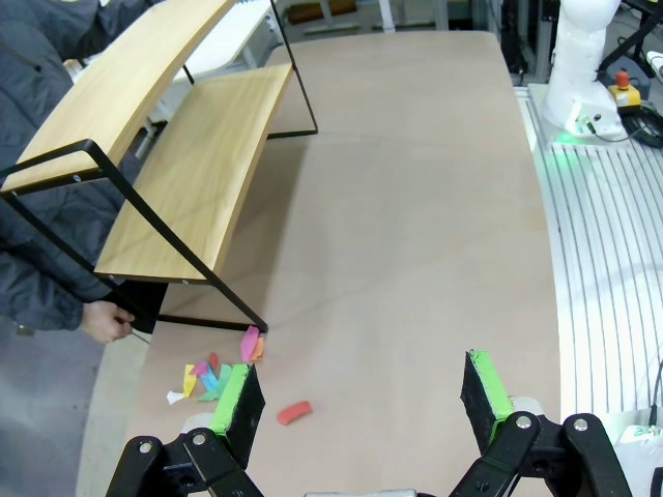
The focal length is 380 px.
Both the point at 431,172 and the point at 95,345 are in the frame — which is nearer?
the point at 431,172

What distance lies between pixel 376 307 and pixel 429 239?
0.416 feet

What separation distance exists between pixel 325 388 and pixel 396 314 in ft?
0.44

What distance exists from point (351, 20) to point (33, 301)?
3273 millimetres

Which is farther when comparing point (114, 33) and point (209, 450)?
point (114, 33)

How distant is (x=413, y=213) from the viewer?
0.56m

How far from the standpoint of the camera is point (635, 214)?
0.61 m

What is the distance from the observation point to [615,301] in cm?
54.2

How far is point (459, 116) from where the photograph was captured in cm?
65.1

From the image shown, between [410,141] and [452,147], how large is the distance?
0.247 ft

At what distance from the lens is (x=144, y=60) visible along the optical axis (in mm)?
318

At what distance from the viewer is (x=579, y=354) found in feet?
1.70

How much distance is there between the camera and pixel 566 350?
530 mm

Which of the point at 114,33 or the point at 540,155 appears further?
the point at 540,155

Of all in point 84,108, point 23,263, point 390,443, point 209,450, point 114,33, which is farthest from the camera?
point 114,33

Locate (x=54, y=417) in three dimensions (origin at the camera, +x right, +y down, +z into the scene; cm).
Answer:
(-146.2, 84.5, 142.7)

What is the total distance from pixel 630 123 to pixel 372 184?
74.4cm

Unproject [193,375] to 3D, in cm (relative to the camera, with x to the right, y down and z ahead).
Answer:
(-20.6, 17.4, 50.1)

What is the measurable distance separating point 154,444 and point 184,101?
636 mm

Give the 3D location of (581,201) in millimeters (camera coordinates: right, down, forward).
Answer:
(511, -112, 660)

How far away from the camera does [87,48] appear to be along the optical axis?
560mm

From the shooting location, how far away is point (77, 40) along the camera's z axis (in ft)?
1.71

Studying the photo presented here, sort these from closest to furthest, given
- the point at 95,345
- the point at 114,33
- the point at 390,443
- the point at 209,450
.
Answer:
the point at 209,450, the point at 390,443, the point at 114,33, the point at 95,345
